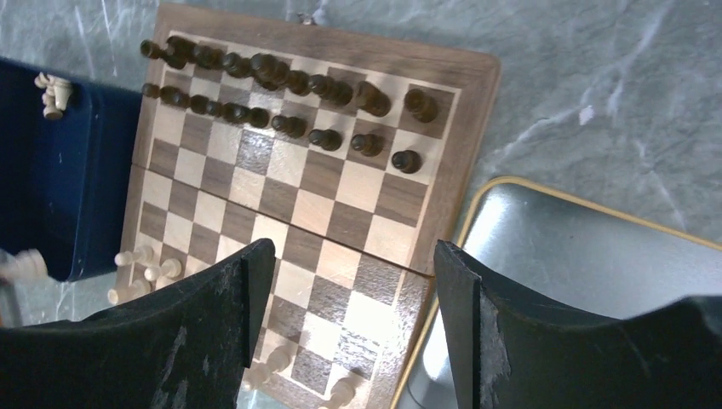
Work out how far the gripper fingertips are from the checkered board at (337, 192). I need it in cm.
11.9 centimeters.

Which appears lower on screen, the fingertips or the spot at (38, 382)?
The spot at (38, 382).

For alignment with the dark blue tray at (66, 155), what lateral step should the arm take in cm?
Left: 32.8 centimeters.

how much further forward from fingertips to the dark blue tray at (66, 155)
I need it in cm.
21.7 centimeters.

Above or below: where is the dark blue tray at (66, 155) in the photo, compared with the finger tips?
Above.

